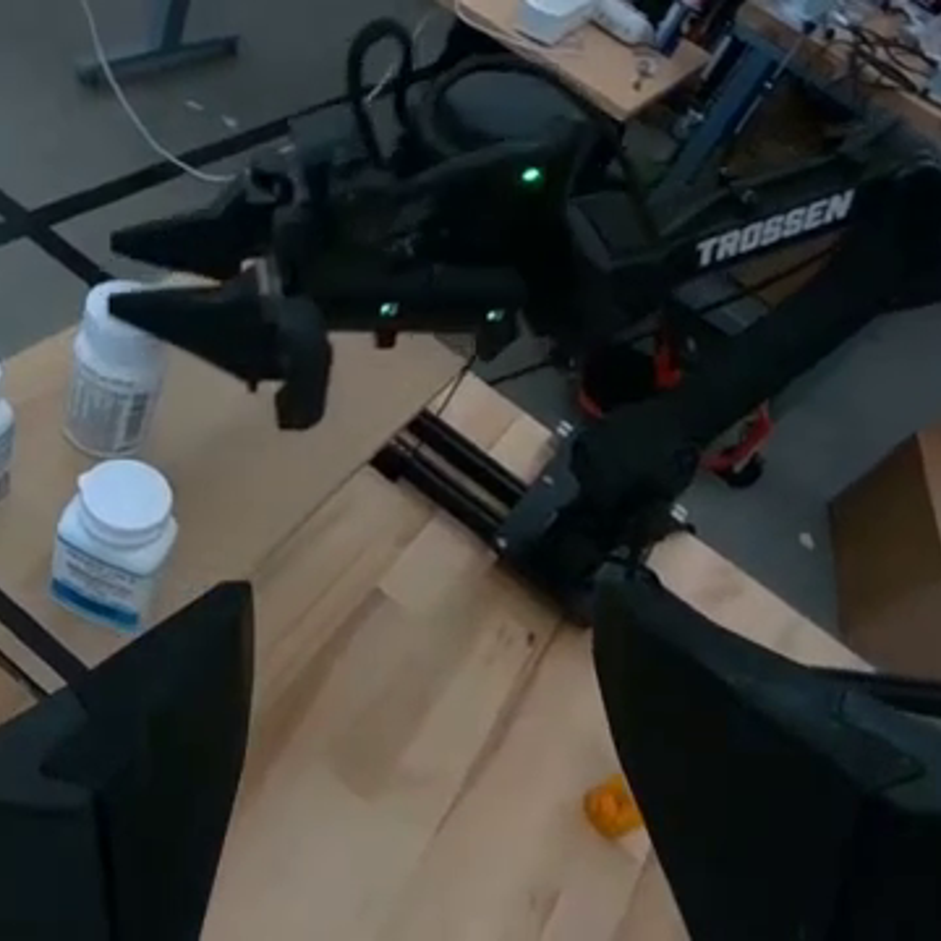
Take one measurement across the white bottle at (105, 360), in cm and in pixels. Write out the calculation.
Physical size ≈ 4.5 cm
Edge pixels: (75, 353), (161, 375)
Apparent size = √((161 − 75)² + (375 − 353)²) = 89 px
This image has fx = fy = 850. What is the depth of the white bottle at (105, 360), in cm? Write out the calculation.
Distance = focal length × physical size / apparent size = 850 × 4.5 / 89 = 43.0 cm
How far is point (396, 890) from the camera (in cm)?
53.7
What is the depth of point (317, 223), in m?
0.402
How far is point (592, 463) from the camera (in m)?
0.661
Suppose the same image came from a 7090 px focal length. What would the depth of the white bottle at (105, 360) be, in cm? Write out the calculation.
Distance = focal length × physical size / apparent size = 7090 × 4.5 / 89 = 358.5 cm
